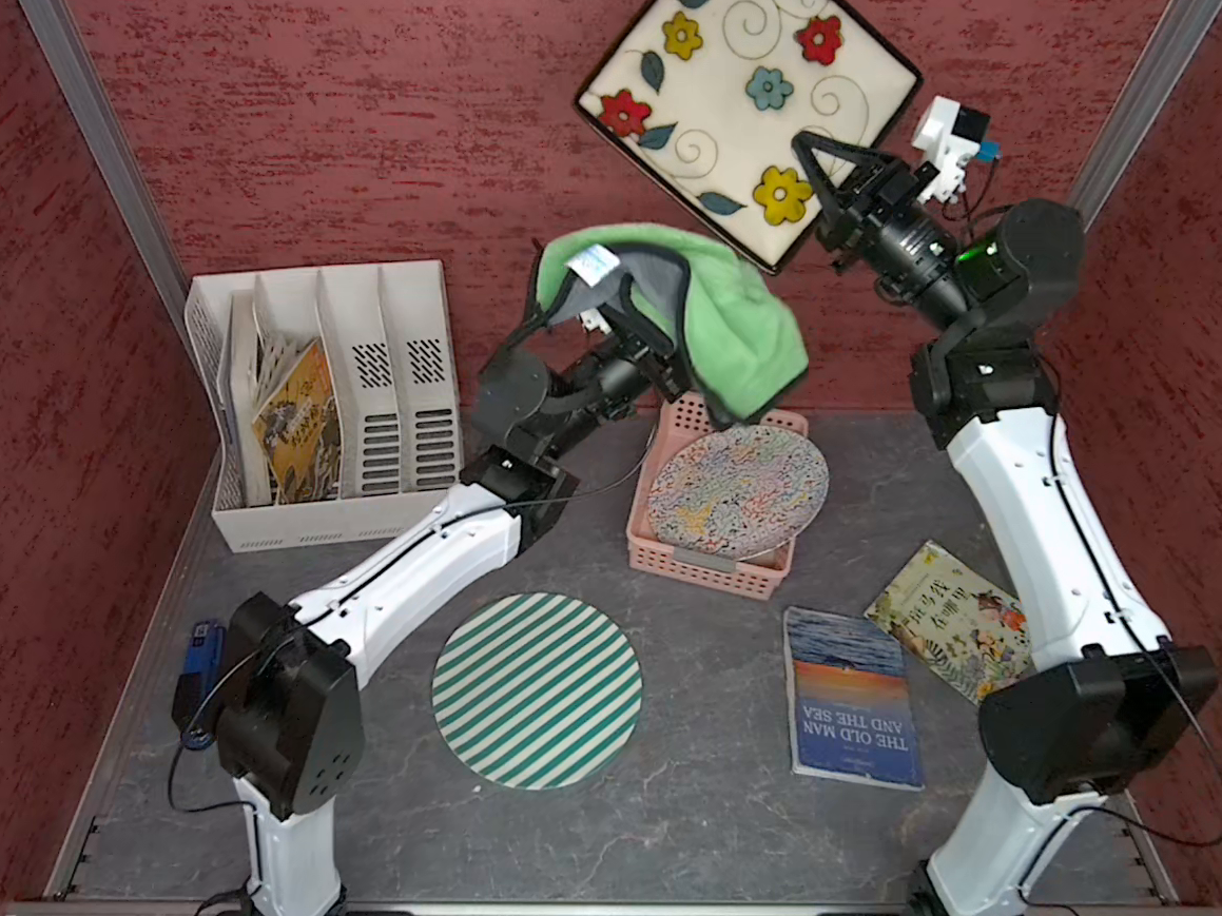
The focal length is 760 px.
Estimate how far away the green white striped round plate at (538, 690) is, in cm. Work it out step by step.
Edges: (466, 762), (610, 618)
Physical span ~ 24.9 cm
Apparent span = sqrt((610 - 466)**2 + (762 - 618)**2) = 204 px
Distance = focal length * physical span / apparent span = 760 * 24.9 / 204 = 92.8 cm
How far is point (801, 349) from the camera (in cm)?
65.3
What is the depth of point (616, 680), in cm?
93.8
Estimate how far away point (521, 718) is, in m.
0.91
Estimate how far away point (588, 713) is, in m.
0.91
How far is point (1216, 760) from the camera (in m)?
0.78
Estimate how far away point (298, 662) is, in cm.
52.7
